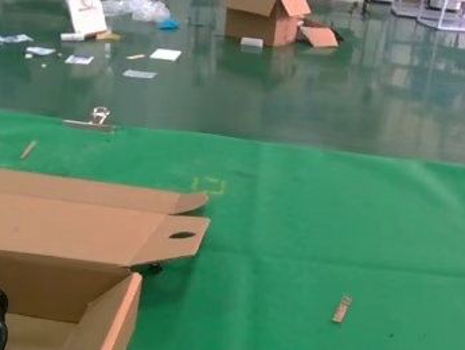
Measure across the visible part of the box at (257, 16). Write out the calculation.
Physical size ≈ 58.4 cm
Opposite edges: (226, 13), (298, 22)
Apparent size = √((298 − 226)² + (22 − 13)²) = 73 px
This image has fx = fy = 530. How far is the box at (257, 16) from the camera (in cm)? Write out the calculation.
Distance = focal length × physical size / apparent size = 530 × 58.4 / 73 = 424.0 cm
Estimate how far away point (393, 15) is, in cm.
555.6
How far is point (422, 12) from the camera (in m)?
5.434
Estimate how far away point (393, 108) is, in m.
3.305
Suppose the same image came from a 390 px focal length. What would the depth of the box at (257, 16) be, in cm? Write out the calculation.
Distance = focal length × physical size / apparent size = 390 × 58.4 / 73 = 312.0 cm
